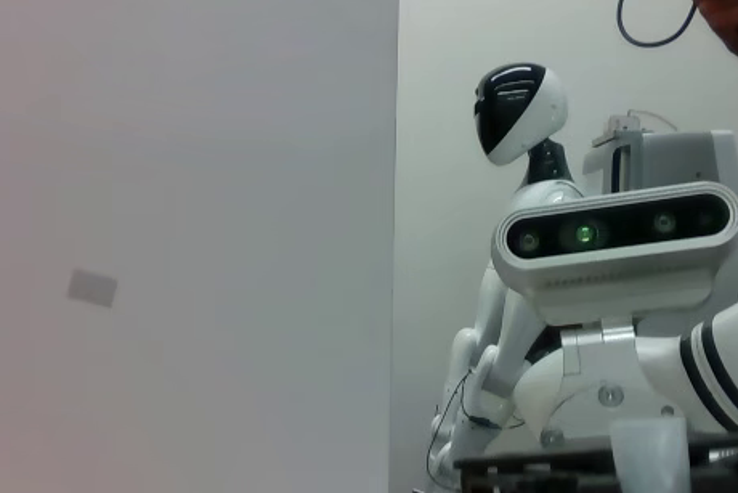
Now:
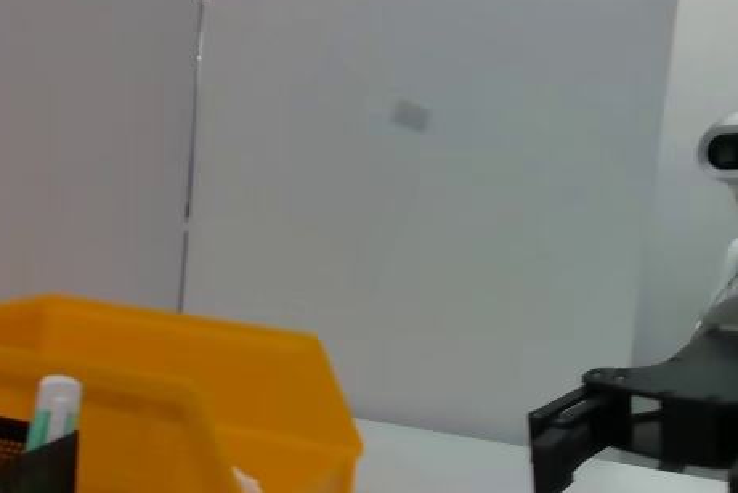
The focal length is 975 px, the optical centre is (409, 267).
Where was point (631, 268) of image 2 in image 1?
[381, 449]
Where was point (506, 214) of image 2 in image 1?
[227, 399]
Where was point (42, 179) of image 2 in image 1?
out of view
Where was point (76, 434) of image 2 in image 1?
out of view
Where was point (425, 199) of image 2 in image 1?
[124, 392]
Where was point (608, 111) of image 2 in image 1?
[337, 269]
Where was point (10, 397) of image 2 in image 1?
out of view
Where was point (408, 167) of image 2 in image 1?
[97, 354]
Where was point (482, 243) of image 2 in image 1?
[201, 438]
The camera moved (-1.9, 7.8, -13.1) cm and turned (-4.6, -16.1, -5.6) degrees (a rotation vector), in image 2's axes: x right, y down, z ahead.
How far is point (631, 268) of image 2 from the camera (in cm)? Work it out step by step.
In image 1: (381, 449)
Lens distortion: small
With the camera's turn undone = (381, 449) rotated by (4.6, 16.1, 5.6) degrees = (644, 383)
Parallax in y = 383 - 268 = 115 px
Pixels from centre = 383 - 267 = 116 px
Depth = (focal length · move down - pixels from centre · move ahead) / parallax = (975 · 7.8 - 116 · (-13.1)) / 115 = (7605 - (-1519.6)) / 115 = 9124.6 / 115 = 79.3 cm
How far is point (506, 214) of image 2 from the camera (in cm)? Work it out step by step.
In image 1: (227, 399)
Lens distortion: small
With the camera's turn undone = (227, 399) rotated by (4.6, 16.1, 5.6) degrees = (495, 314)
Parallax in y = 314 - 214 = 100 px
Pixels from centre = 314 - 267 = 47 px
Depth = (focal length · move down - pixels from centre · move ahead) / parallax = (975 · 7.8 - 47 · (-13.1)) / 100 = (7605 - (-615.7)) / 100 = 8220.7 / 100 = 82.2 cm
